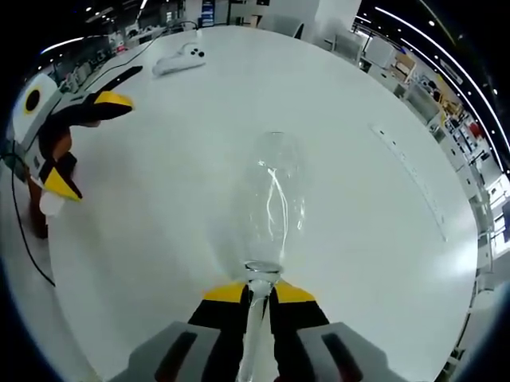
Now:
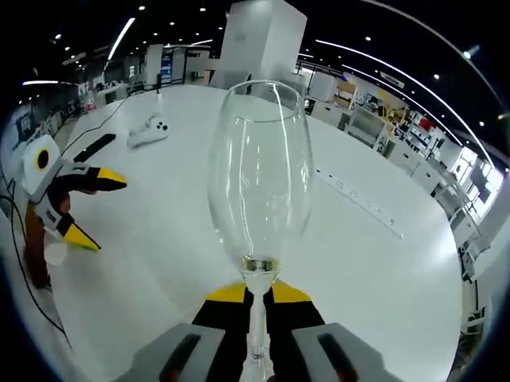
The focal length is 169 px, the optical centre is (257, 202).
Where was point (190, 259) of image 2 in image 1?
[206, 214]
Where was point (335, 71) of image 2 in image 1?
[393, 42]
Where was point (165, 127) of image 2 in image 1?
[201, 54]
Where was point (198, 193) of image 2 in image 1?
[234, 125]
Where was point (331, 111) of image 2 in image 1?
[386, 79]
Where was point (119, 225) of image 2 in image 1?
[124, 162]
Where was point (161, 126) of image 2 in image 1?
[196, 53]
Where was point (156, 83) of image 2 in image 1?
[197, 25]
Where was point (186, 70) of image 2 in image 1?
[230, 15]
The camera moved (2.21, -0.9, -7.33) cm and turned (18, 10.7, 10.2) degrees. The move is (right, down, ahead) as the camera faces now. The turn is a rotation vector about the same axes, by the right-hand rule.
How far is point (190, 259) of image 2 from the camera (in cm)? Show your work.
In image 1: (206, 214)
Lens distortion: too large to triangulate
Depth by eye ≈ 20.3 cm
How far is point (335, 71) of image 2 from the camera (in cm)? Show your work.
In image 1: (393, 42)
Lens distortion: too large to triangulate
Depth by eye ≈ 428.8 cm
